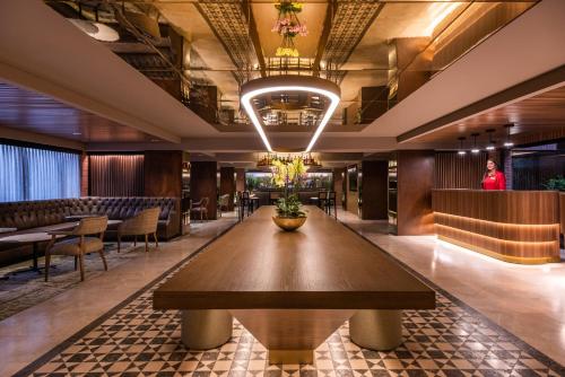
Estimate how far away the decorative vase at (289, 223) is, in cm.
335.4
